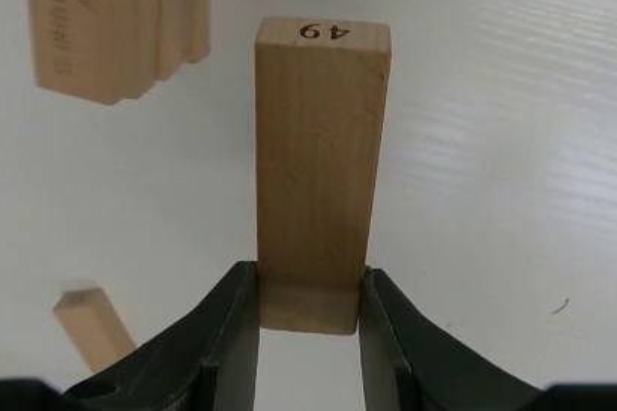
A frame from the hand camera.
Measured across, the wood block at pixel x=322, y=69 comes to 2.4 cm.
In this image, the depth of the wood block at pixel x=322, y=69 is roughly 10.8 cm.
